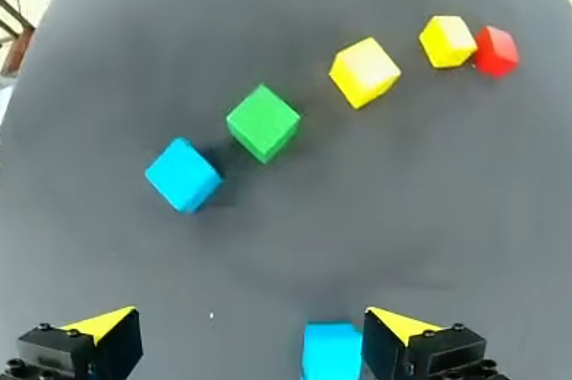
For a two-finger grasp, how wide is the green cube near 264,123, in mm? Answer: 33 mm
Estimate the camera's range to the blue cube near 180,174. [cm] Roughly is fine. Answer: 16 cm
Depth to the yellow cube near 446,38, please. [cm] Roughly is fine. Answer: 17 cm
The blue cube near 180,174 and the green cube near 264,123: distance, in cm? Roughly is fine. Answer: 5 cm
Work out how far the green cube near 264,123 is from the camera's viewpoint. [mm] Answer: 164 mm
